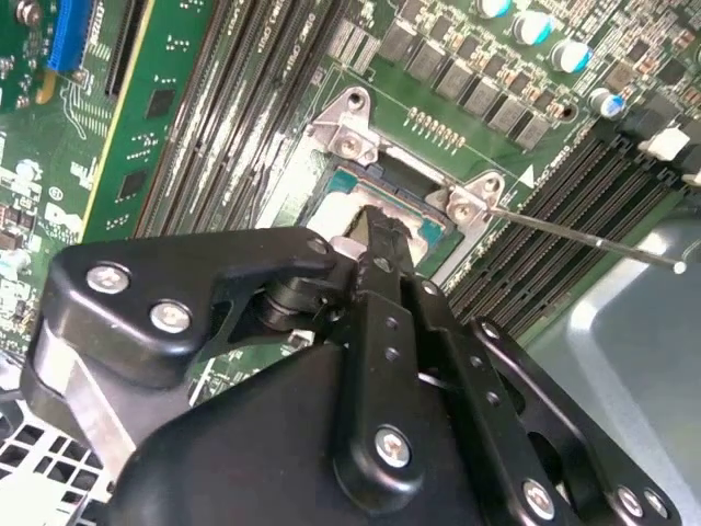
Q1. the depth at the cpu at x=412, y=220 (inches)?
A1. 6.2 inches

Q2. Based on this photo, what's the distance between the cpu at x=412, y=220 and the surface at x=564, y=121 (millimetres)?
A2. 60 millimetres

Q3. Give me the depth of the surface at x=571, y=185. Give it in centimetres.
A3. 15.0 centimetres

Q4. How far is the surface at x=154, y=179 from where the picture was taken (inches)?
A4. 6.1 inches

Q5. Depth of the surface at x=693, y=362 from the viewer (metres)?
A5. 0.131 metres

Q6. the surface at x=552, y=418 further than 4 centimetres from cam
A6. Yes

